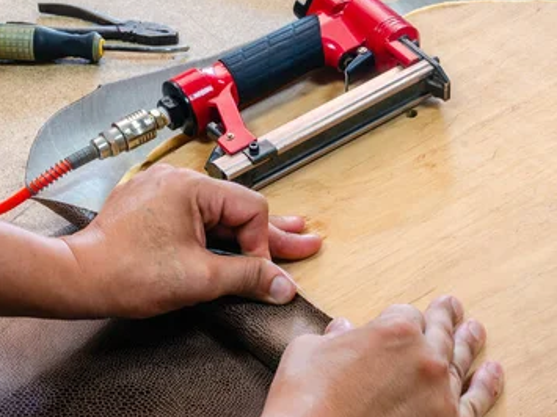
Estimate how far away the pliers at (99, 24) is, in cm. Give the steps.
Edge pixels: (39, 11), (179, 41)
True size across the view ≈ 24.3 cm
Size in the image = √((179 − 39)² + (41 − 11)²) = 143 px
Focal length ≈ 860 px
Depth = focal length × true size / size in the image = 860 × 24.3 / 143 = 146.1 cm
